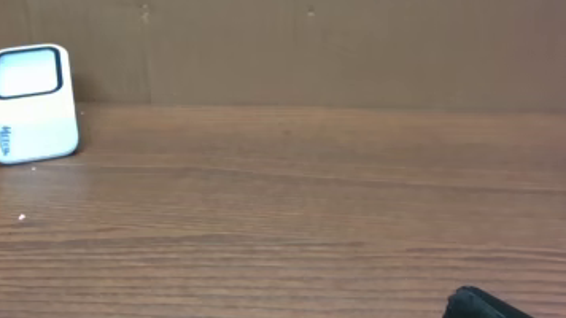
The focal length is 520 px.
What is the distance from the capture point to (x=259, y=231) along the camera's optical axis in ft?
1.37

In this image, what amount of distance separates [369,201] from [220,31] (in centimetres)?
26.7

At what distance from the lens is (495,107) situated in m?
0.63

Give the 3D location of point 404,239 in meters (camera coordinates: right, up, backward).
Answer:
(0.090, -0.061, -0.420)

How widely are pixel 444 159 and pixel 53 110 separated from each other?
1.264 feet

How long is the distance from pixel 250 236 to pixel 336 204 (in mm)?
85

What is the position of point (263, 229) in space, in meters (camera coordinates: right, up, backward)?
(-0.017, -0.056, -0.420)

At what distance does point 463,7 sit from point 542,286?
1.030 ft

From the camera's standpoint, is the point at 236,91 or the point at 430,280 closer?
the point at 430,280

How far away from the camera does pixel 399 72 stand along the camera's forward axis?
613mm

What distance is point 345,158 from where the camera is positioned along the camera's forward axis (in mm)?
526

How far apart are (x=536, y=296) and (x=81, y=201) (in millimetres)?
352

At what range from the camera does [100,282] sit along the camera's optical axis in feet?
1.18

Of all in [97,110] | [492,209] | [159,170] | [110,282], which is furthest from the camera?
[97,110]

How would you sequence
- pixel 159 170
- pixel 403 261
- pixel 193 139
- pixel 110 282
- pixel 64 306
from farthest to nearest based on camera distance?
1. pixel 193 139
2. pixel 159 170
3. pixel 403 261
4. pixel 110 282
5. pixel 64 306

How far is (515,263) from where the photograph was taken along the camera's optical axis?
401mm

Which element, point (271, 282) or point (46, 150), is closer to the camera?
point (271, 282)

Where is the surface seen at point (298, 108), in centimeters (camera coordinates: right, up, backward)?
(1.6, 6.1, -62.9)

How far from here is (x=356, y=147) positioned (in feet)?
1.80

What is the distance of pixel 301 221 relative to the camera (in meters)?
0.43

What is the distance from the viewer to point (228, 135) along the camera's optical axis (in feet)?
1.84

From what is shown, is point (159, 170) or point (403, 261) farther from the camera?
point (159, 170)

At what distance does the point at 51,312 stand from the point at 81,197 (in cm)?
13.6
